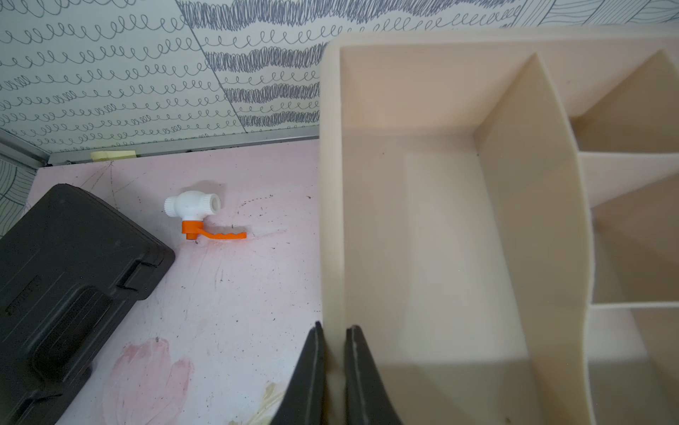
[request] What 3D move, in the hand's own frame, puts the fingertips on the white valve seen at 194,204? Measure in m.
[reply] The fingertips will meet the white valve seen at 194,204 after a gripper-frame move of 0.203 meters to the left, 0.065 meters down and 0.247 meters forward.
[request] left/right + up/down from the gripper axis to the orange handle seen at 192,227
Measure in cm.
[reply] Go 20.8 centimeters to the left and 9.4 centimeters down.
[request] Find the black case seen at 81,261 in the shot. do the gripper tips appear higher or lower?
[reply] The gripper tips are lower in the shot.
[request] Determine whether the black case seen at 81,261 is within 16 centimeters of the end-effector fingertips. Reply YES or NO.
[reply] NO
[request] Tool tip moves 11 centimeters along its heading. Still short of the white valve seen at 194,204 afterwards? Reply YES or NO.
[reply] YES
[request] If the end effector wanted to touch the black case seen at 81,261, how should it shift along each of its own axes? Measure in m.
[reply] In the gripper frame, the offset from the fingertips to the black case seen at 81,261 is 0.313 meters to the left, 0.101 meters down and 0.171 meters forward.
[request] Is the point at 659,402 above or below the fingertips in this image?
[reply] In the image, the point at 659,402 is below the fingertips.
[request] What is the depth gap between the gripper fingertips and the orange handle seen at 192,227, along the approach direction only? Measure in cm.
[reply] Still 23.5 centimeters.
